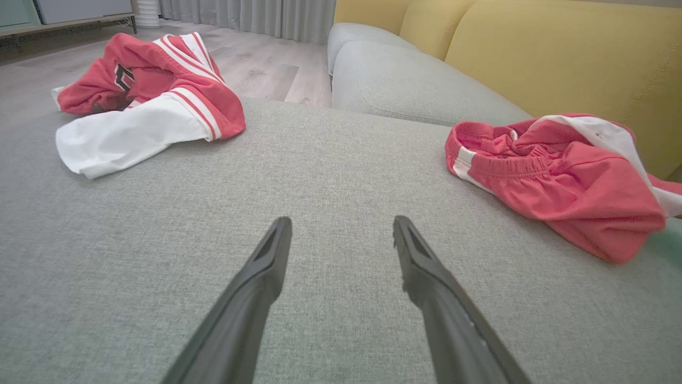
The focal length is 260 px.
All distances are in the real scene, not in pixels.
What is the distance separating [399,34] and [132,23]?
2.386 m

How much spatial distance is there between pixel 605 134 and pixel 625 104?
54.8 centimetres

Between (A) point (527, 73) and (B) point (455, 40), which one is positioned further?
(B) point (455, 40)

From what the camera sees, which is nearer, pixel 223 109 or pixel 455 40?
pixel 223 109

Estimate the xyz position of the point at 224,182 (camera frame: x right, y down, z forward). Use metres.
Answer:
(-0.096, -0.018, 0.212)

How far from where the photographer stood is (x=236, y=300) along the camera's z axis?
68 mm

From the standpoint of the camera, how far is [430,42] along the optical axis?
1.639 m

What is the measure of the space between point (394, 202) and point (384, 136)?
0.139 m

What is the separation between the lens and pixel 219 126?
248 millimetres

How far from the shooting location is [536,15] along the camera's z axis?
0.860 m

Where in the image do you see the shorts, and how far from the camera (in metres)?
[560, 175], 0.222 metres

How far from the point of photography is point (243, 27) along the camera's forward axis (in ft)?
10.189

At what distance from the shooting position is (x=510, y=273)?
191 millimetres

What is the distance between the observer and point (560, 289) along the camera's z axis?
188 mm

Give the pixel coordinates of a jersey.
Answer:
(144,101)

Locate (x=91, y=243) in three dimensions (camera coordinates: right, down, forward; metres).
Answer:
(-0.155, 0.024, 0.154)

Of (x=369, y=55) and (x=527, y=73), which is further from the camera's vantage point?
(x=369, y=55)

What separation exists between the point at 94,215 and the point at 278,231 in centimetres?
16.2

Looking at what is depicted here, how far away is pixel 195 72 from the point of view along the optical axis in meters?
0.260
